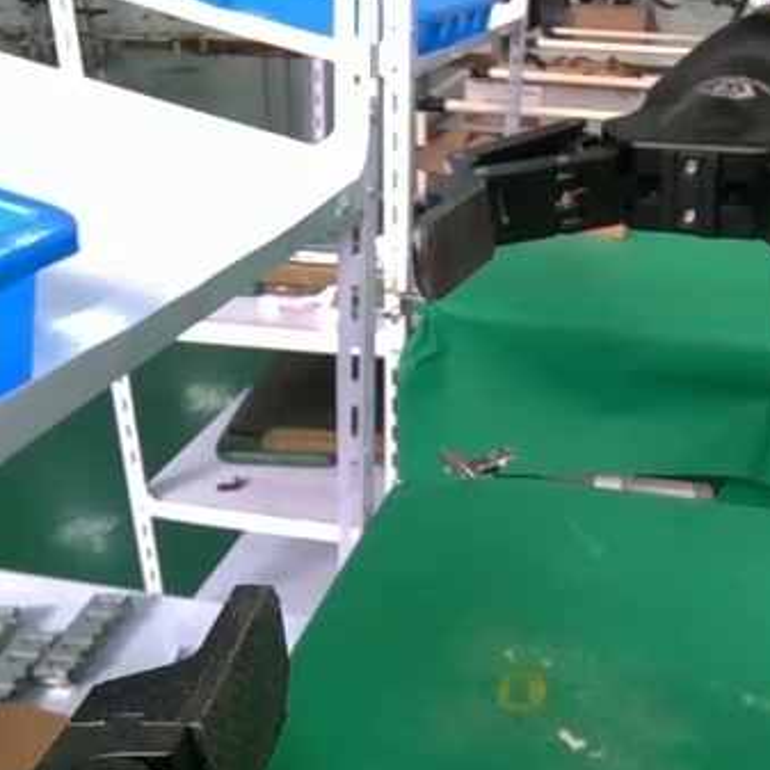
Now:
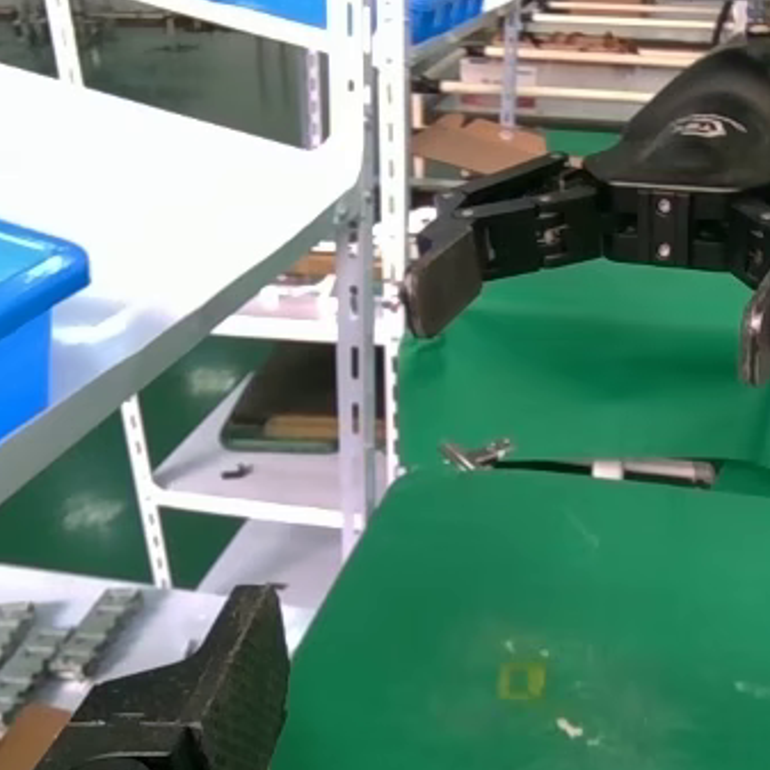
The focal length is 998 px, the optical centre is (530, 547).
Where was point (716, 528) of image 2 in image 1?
[723, 540]
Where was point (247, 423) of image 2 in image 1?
[244, 436]
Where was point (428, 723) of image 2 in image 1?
[425, 733]
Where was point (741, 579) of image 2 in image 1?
[749, 591]
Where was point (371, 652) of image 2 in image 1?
[366, 659]
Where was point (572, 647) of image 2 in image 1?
[575, 658]
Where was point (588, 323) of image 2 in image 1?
[591, 337]
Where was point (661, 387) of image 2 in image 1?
[664, 403]
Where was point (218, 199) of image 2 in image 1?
[217, 188]
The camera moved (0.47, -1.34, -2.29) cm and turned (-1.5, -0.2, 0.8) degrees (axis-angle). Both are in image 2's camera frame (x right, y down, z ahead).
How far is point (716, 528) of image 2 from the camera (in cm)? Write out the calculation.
Match in image 1: (723, 540)
Lens distortion: small
Corrected for the turn = (723, 540) rotated by (1.5, 0.2, -0.8) degrees = (726, 511)
Parallax in y = 511 - 528 = -17 px
Pixels from centre = 511 - 547 = -36 px
Depth = (focal length · move down - pixels from centre · move ahead) / parallax = (998 · (-1.34) - (-36) · (-2.29)) / (-17) = (-1337.32 - 82.44) / (-17) = -1419.76 / (-17) = 83.5 cm
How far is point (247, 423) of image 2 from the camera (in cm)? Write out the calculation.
Match in image 1: (244, 436)
Lens distortion: small
Corrected for the turn = (244, 436) rotated by (1.5, 0.2, -0.8) degrees = (245, 414)
Parallax in y = 414 - 423 = -9 px, too small to triangulate
Depth by eye ≈ 180.5 cm
